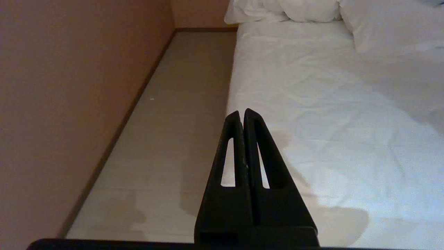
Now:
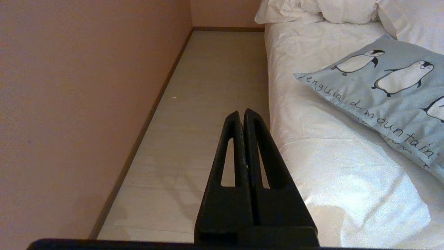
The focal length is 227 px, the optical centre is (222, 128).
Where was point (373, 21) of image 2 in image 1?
[337, 19]
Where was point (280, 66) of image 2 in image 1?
[238, 66]
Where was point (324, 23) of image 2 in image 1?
[289, 22]
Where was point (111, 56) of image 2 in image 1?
[76, 60]
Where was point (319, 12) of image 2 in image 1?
[283, 12]
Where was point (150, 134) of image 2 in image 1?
[125, 136]
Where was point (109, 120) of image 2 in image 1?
[76, 123]
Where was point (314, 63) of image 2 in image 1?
[269, 62]
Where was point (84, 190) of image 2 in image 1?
[49, 192]
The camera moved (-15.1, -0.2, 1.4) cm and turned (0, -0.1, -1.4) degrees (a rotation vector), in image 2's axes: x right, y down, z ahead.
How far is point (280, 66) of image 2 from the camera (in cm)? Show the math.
In image 1: (238, 66)
Lens distortion: small
With the camera's turn undone = (238, 66) rotated by (0, 0.1, 1.4) degrees = (240, 66)
Shift in x = 240 - 280 = -40 px
Pixels from centre = 240 - 222 = 18 px
Depth = (focal length * move right - pixels from centre * move ahead) / shift = (227 * (-15.1) - 18 * 1.4) / (-40) = (-3427.7 - 25.2) / (-40) = -3452.9 / (-40) = 86.3 cm
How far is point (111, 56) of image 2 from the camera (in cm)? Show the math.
In image 1: (76, 60)
Lens distortion: small
With the camera's turn undone = (76, 60) rotated by (0, 0.1, 1.4) degrees = (78, 57)
Shift in x = 78 - 111 = -33 px
Pixels from centre = 78 - 222 = -144 px
Depth = (focal length * move right - pixels from centre * move ahead) / shift = (227 * (-15.1) - (-144) * 1.4) / (-33) = (-3427.7 - (-201.6)) / (-33) = -3226.1 / (-33) = 97.8 cm
